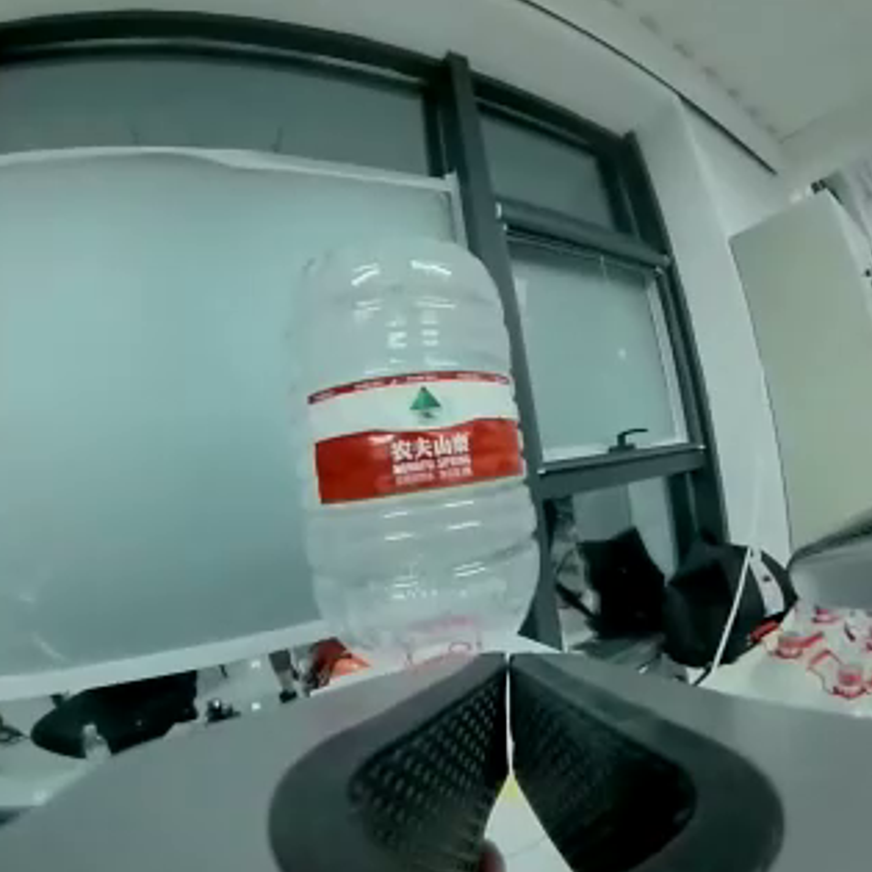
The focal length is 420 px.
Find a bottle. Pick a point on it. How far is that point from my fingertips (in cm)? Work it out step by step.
Where the fingertips would meet: pixel (528, 638), depth ≈ 11.0 cm
Bottle: pixel (419, 505), depth ≈ 33.6 cm
Forward = object depth - fingertip depth = 33.6 - 11.0 = 22.6 cm
Right of the fingertips ≈ -7.4 cm
Down from the fingertips ≈ -0.5 cm
Straight-line distance = sqrt(forward^2 + right^2 + down^2) = sqrt(22.6^2 + (-7.4)^2 + (-0.5)^2) = 23.8 cm
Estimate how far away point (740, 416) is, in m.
1.431
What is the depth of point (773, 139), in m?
2.027
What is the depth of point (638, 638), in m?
1.365
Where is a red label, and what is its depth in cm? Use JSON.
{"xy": [358, 466], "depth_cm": 33.6}
